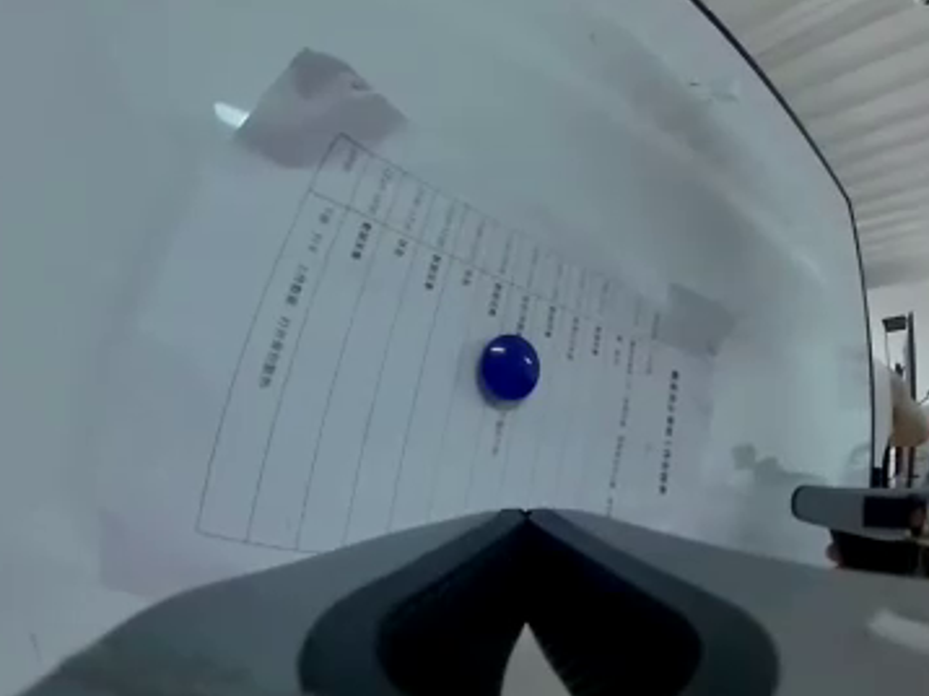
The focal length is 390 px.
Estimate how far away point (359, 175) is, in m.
0.147
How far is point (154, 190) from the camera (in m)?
0.104
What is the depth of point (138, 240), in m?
0.100
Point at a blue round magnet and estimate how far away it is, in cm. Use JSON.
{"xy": [509, 367], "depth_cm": 15.8}
